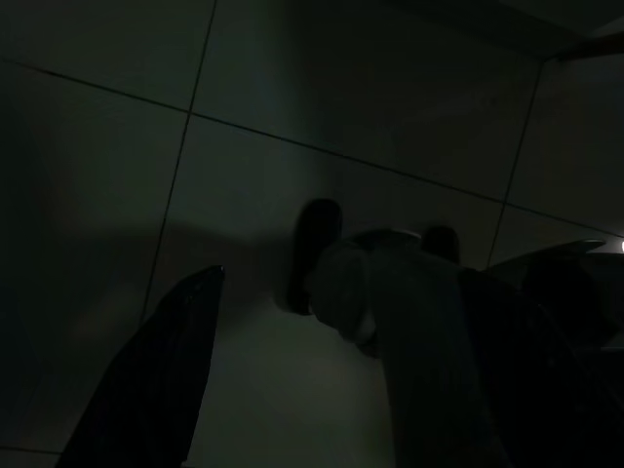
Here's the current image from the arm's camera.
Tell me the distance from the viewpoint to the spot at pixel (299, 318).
Roughly 58.8 cm.
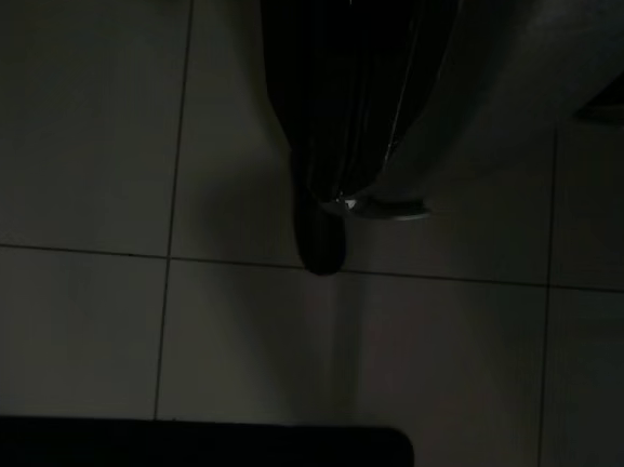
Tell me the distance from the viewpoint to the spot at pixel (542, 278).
Roughly 66.6 cm.
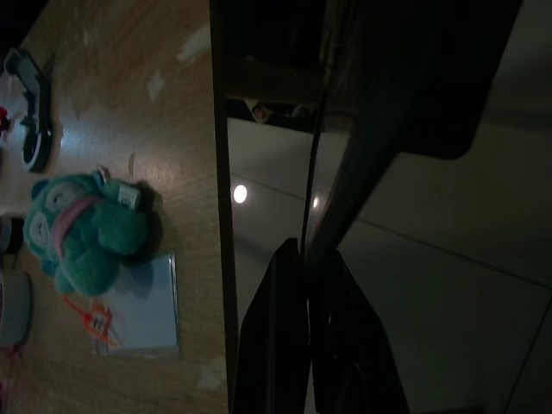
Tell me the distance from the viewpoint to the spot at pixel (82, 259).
Roughly 21.4 cm.
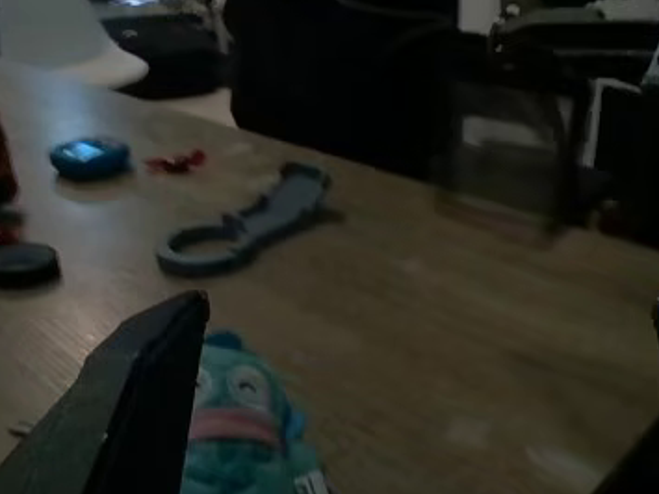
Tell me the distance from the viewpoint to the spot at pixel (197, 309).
Roughly 10.3 cm.
